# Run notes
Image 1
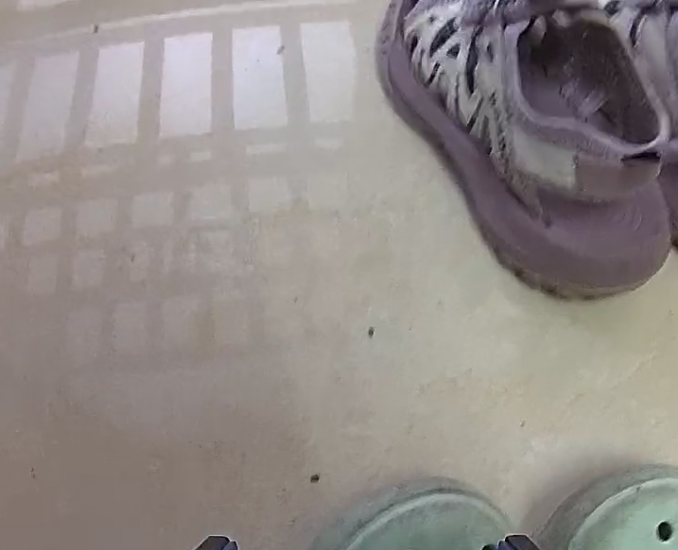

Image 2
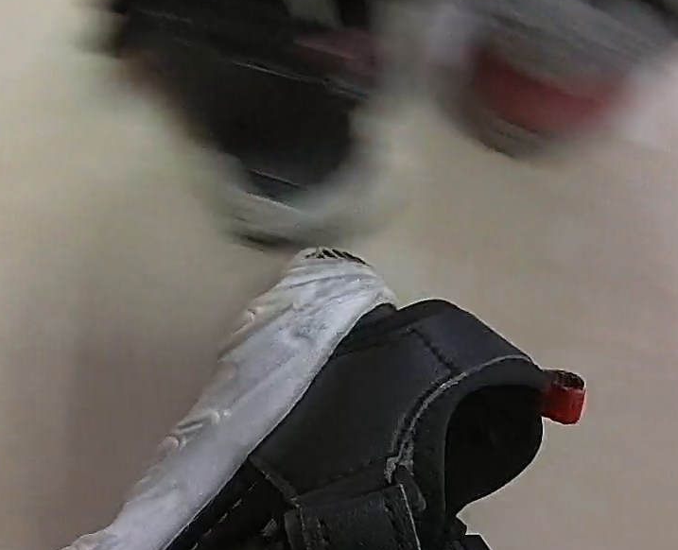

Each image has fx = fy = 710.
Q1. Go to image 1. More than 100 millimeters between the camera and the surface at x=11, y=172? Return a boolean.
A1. True

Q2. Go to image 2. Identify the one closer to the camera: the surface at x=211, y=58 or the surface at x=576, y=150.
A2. The surface at x=211, y=58

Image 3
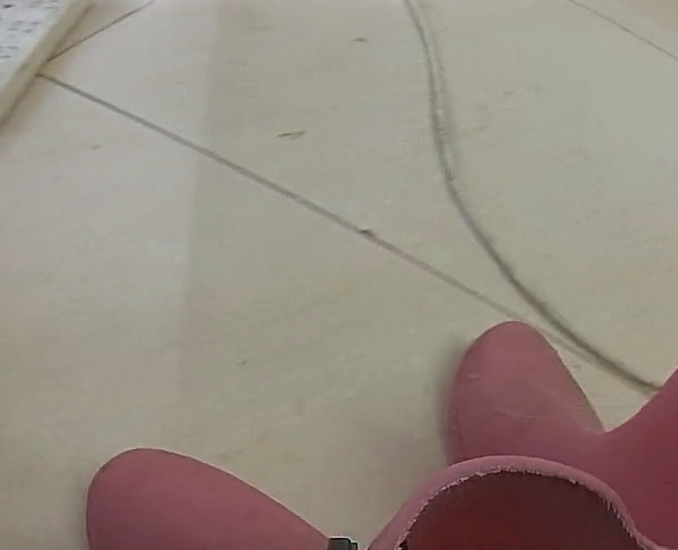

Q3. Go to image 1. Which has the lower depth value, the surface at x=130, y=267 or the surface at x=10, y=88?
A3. The surface at x=130, y=267

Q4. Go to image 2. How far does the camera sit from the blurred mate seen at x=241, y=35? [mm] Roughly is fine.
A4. 214 millimeters

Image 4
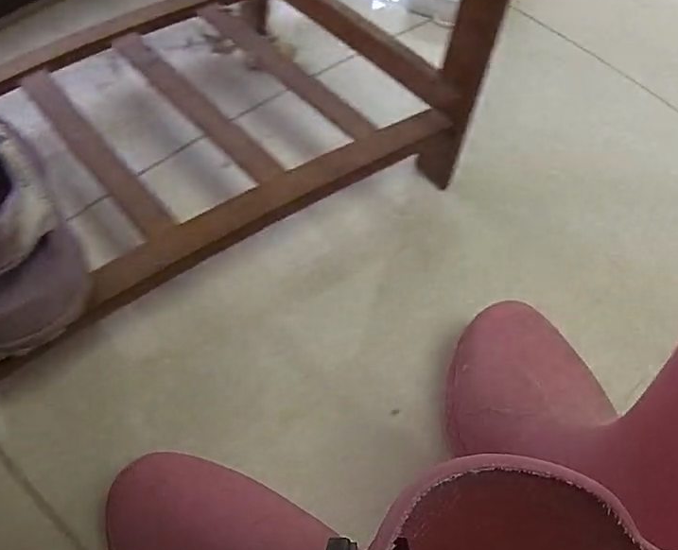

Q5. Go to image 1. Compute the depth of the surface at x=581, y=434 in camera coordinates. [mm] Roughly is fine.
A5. 250 millimeters

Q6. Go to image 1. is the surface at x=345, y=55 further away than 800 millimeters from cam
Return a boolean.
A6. False

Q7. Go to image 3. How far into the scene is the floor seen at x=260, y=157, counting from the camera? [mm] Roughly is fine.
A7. 511 millimeters

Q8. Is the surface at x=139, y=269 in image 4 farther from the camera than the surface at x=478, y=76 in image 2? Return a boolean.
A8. True

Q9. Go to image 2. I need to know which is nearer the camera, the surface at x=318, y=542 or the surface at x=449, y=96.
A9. The surface at x=318, y=542

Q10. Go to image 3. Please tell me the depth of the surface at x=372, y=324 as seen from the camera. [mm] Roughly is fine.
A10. 427 millimeters

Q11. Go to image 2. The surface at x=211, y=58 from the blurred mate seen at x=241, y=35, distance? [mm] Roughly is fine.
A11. 12 millimeters

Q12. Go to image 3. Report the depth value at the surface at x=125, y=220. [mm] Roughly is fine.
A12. 443 millimeters

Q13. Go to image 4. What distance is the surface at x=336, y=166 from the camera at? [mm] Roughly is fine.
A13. 404 millimeters

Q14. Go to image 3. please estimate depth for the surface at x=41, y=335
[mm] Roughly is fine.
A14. 374 millimeters

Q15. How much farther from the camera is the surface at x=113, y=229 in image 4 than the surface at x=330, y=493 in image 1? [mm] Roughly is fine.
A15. 164 millimeters

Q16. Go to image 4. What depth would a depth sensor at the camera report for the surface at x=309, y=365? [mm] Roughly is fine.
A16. 382 millimeters

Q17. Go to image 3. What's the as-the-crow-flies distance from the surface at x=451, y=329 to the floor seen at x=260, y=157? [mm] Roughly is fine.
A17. 189 millimeters

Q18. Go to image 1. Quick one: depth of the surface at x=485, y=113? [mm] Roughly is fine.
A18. 270 millimeters

